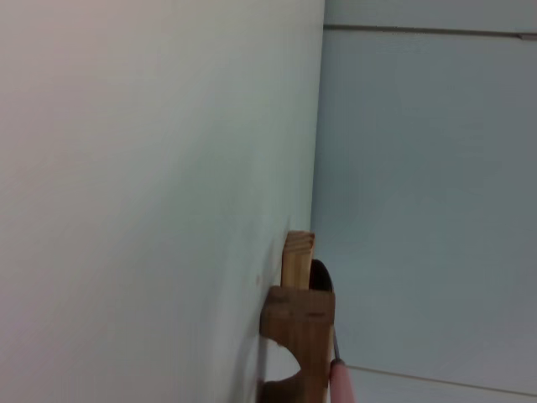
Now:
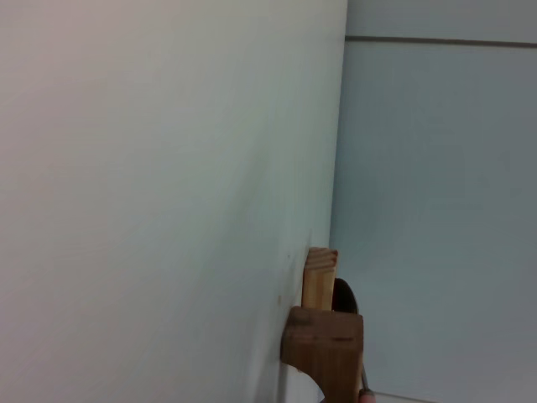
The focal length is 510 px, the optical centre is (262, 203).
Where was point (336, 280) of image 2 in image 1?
[313, 260]
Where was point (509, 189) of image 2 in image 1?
[481, 173]
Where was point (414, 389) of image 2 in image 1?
[393, 364]
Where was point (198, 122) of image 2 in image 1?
[179, 130]
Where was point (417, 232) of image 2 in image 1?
[394, 214]
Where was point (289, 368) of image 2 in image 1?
[268, 341]
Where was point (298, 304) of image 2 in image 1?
[277, 283]
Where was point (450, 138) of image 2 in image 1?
[426, 124]
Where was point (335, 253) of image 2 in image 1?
[312, 235]
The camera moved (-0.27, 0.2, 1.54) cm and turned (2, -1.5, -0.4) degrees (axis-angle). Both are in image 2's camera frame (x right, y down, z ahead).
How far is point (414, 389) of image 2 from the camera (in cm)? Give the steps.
Same point in image 1: (393, 364)
Lens distortion: small
With the camera's turn undone = (393, 364) rotated by (-2, 1.5, 0.4) degrees = (408, 386)
Disparity in x = 408 - 414 = -6 px, too small to triangulate
Estimated depth: about 56.7 cm
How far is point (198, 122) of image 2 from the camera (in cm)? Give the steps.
Same point in image 1: (179, 130)
Lens distortion: small
With the camera's turn undone = (179, 130) rotated by (-2, 1.5, 0.4) degrees = (193, 148)
Disparity in y = 148 - 122 = 26 px
Pixels from centre = 148 - 203 = -55 px
Depth = (focal length * move down - pixels from centre * move ahead) / disparity = (510 * 0.2 - (-55) * 1.54) / 26 = (102 - (-84.7)) / 26 = 186.7 / 26 = 7.2 cm
